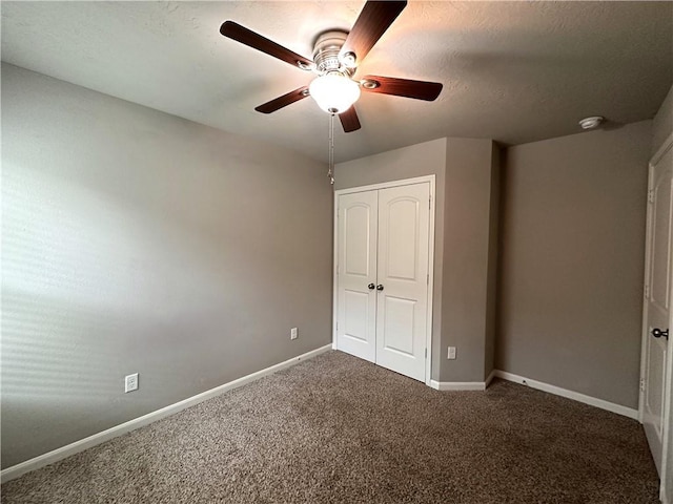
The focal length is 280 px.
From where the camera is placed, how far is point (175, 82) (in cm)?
174

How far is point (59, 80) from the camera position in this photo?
5.65 feet

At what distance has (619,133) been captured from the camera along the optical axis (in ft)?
7.36

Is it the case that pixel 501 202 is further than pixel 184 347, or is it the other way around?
pixel 501 202

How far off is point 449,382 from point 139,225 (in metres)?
2.97

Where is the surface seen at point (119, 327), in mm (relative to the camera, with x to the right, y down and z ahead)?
(-1542, 534, 1976)

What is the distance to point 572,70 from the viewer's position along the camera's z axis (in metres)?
1.54

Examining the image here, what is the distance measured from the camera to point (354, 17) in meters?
1.22

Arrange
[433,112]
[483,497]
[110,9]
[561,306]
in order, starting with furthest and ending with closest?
[561,306]
[433,112]
[483,497]
[110,9]

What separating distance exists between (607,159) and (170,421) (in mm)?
4088

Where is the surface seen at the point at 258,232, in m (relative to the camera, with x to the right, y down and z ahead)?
(-0.78, -0.19, 2.78)

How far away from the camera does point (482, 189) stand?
2594 millimetres

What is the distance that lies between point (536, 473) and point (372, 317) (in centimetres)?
181

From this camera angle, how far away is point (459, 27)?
1254mm

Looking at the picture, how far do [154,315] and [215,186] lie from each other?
116 centimetres

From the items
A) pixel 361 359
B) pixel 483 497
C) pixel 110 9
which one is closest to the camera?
pixel 110 9

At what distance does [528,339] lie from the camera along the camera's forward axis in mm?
2705

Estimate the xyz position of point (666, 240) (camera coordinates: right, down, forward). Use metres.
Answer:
(2.06, -0.07, 1.74)

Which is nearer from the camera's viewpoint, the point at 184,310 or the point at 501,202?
the point at 184,310

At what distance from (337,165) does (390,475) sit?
3.05 m

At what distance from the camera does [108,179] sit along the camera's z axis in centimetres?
191

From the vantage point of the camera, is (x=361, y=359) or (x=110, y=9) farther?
(x=361, y=359)

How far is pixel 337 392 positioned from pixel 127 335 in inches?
69.1
